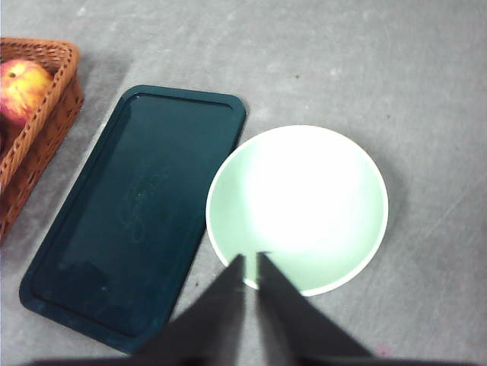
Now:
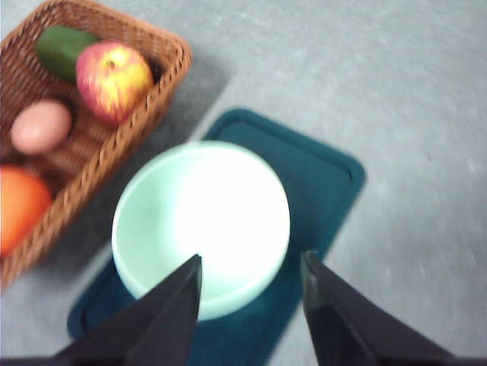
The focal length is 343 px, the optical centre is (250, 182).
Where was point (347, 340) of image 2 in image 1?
on the gripper
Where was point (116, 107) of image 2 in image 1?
[24, 107]
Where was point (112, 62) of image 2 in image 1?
[13, 74]
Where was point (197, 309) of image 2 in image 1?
on the gripper
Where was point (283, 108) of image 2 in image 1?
[174, 76]
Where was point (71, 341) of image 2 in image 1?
[26, 307]
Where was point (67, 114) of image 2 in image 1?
out of view
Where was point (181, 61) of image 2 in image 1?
[69, 57]
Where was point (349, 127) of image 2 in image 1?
[229, 73]
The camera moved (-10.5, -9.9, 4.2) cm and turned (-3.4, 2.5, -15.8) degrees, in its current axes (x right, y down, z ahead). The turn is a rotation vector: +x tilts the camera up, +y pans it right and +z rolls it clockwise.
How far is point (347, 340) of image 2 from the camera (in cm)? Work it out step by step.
In image 1: it moves with the camera, so can't triangulate
Depth by eye: about 7.9 cm
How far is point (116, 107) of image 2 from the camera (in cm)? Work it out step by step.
In image 1: (24, 107)
Lens distortion: small
Without the rotation = (24, 107) rotated by (3.4, -2.5, 15.8) degrees = (31, 19)
Parallax in y = 19 - 107 = -88 px
Pixels from centre = 19 - 182 = -163 px
Depth = (focal length * move down - pixels from centre * move ahead) / parallax = (343 * (-9.9) - (-163) * 4.2) / (-88) = (-3395.7 - (-684.6)) / (-88) = -2711.1 / (-88) = 30.8 cm
